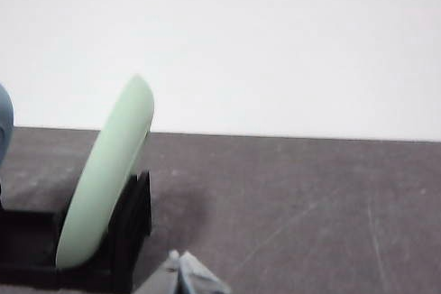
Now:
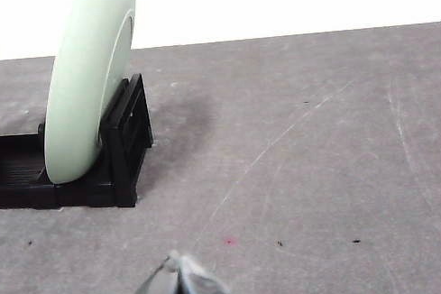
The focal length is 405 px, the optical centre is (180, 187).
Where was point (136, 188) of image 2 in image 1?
[133, 277]
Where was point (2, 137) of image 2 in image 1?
[12, 212]
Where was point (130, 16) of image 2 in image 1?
[147, 129]
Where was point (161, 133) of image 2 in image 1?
[160, 221]
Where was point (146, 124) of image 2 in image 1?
[148, 214]
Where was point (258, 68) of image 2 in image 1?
[253, 166]
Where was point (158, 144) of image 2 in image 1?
[156, 233]
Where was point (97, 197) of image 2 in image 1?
[96, 284]
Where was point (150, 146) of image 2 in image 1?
[148, 234]
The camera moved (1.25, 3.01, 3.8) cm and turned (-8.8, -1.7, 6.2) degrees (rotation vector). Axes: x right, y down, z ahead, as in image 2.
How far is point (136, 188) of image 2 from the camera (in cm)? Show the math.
Same point in image 1: (133, 277)
Lens distortion: small
Without the rotation = (133, 277) rotated by (8.8, 1.7, -6.2) degrees = (152, 217)
Shift in y = 217 - 188 = 29 px
Pixels from centre = 217 - 187 = 30 px
Depth = (focal length · move down - pixels from centre · move ahead) / shift = (405 · 3.01 - 30 · 3.8) / 29 = (1219.05 - 114) / 29 = 1105.05 / 29 = 38.1 cm
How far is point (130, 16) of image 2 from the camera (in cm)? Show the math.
Same point in image 1: (147, 129)
Lens distortion: small
Without the rotation = (147, 129) rotated by (8.8, 1.7, -6.2) degrees = (148, 67)
Shift in y = 67 - 16 = 51 px
Pixels from centre = 67 - 187 = -120 px
Depth = (focal length · move down - pixels from centre · move ahead) / shift = (405 · 3.01 - (-120) · 3.8) / 51 = (1219.05 - (-456)) / 51 = 1675.05 / 51 = 32.8 cm
